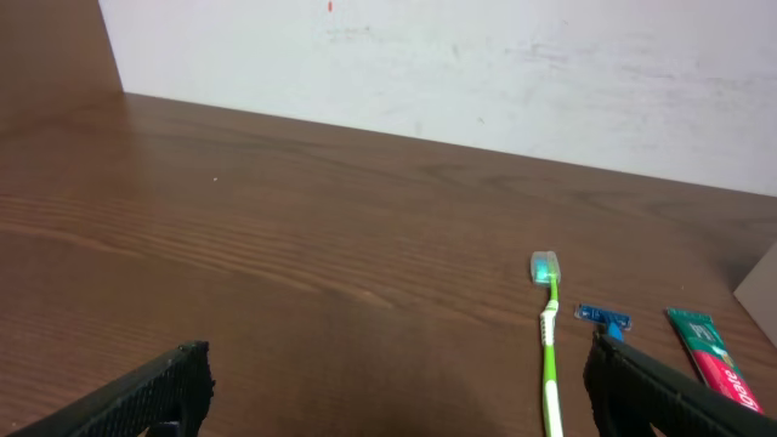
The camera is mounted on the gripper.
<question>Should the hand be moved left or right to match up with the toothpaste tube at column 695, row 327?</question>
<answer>That's right.</answer>
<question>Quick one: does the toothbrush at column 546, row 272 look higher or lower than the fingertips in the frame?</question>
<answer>The toothbrush at column 546, row 272 is higher in the frame.</answer>
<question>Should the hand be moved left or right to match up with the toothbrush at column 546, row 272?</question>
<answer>That's right.</answer>
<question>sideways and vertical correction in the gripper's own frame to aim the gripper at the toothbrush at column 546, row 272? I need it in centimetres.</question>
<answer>It's 14.0 centimetres right and 12.7 centimetres down in the gripper's frame.</answer>
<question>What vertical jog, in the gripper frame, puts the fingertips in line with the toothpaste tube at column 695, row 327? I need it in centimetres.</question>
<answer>Move 14.5 centimetres down.</answer>
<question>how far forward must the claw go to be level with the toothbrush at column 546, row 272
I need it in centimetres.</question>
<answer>About 22.8 centimetres along the axis.</answer>
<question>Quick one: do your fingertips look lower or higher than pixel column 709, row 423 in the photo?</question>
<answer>The fingertips are higher in the photo.</answer>
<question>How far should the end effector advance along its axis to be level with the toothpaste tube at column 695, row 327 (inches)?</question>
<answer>The toothpaste tube at column 695, row 327 is 6.9 inches ahead.</answer>
